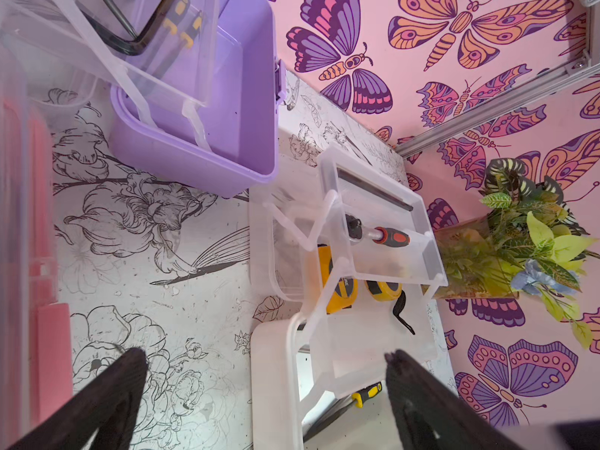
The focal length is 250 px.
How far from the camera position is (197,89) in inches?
7.47

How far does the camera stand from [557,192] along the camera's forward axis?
574 mm

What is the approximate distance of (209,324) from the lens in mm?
242

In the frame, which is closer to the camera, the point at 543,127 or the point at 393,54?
the point at 393,54

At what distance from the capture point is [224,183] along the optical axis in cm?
24.6

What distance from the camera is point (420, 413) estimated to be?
8.6cm

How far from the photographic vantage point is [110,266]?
0.19 metres

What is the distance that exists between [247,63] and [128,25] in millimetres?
220

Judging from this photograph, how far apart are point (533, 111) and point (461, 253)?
38.8 cm

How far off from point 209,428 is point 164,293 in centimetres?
12.0

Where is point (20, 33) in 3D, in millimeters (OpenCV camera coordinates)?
(-153, -98, 117)

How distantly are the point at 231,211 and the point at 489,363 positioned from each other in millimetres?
702

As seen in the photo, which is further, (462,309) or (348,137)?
(462,309)

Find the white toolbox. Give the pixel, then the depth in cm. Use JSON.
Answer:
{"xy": [271, 390], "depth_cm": 23.7}

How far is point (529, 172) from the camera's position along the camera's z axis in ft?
2.13

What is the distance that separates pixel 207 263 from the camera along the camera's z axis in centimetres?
25.7

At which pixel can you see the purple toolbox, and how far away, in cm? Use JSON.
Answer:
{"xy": [193, 148], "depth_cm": 19.3}

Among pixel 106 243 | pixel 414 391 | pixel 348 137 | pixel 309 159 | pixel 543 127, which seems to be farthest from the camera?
pixel 543 127

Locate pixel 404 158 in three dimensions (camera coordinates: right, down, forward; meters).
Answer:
(0.317, -0.196, 0.831)
